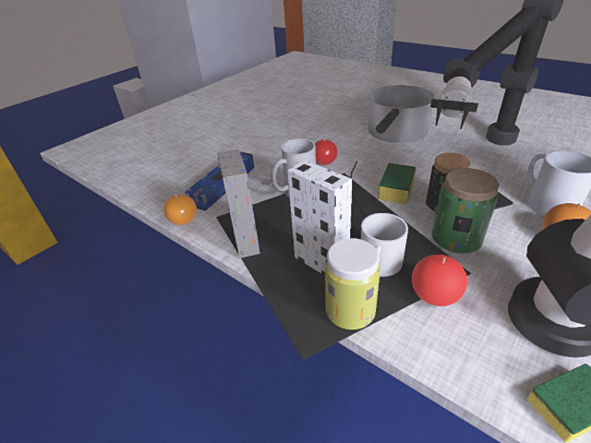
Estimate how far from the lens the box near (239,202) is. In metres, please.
0.63 metres
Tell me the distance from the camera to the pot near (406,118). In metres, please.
0.97 metres
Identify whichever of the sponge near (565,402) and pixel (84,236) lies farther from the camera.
Pixel (84,236)
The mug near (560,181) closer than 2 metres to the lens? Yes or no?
Yes
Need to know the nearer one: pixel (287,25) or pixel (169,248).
Pixel (169,248)
